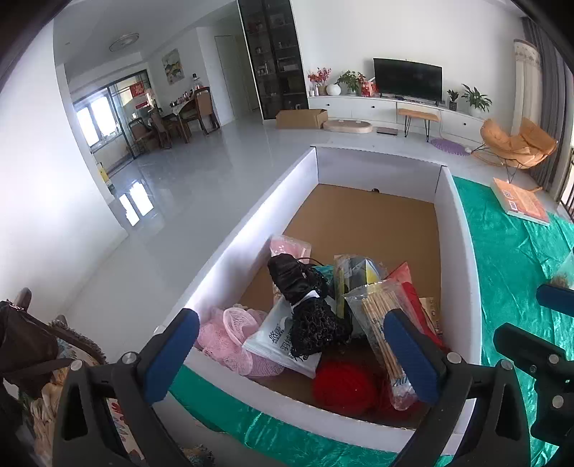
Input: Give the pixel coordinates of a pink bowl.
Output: not found
Input: which one closer to camera, the spot at pixel (406,93) or the spot at pixel (377,408)?
Output: the spot at pixel (377,408)
Input: Give the pixel coordinates of the white cardboard box.
Output: (457,230)
Input: Tell me the distance from the camera to the white packet @ (276,341). A rough figure will do. Write numbers in words.
Output: twenty-four centimetres
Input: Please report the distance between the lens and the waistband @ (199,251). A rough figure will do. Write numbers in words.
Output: no waistband in this image
